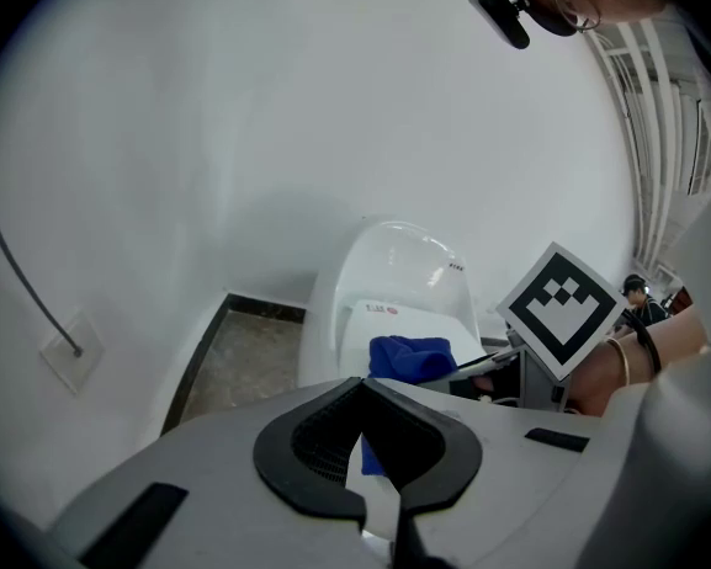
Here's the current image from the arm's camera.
Can you tell how far the cloth at pixel (413,355) is from the camera? Measure in mm.

181 mm.

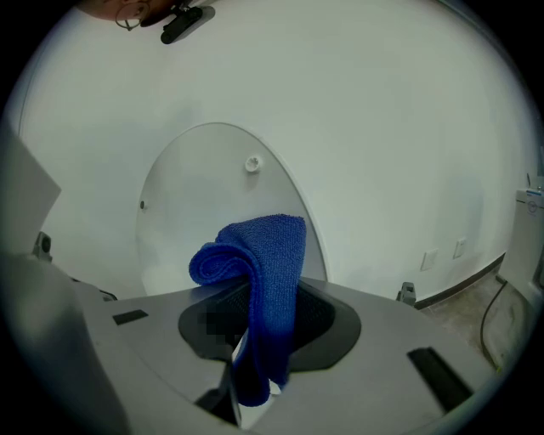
Can you tell how far the surface at (241,305) is from the camera? Measure in mm.

78 mm.

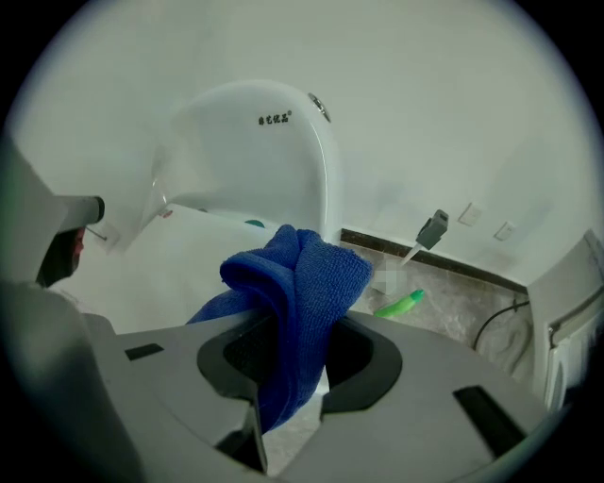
Can you tell how far the surface at (214,184) is from the camera? Measure in mm.

219 mm.

